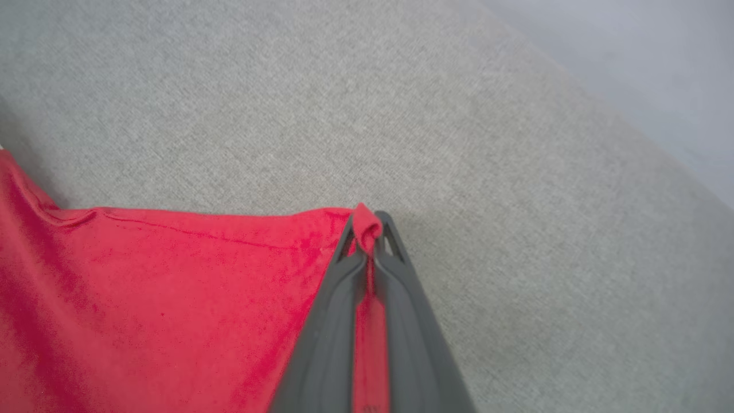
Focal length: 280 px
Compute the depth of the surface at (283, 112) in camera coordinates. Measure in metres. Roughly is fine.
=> 0.19
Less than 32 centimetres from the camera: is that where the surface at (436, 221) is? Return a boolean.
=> True
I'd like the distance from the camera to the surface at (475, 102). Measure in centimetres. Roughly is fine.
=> 21
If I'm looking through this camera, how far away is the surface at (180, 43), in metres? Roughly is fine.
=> 0.20
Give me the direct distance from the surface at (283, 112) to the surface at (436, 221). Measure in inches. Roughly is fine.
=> 5
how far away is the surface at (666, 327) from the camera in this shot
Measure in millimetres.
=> 181
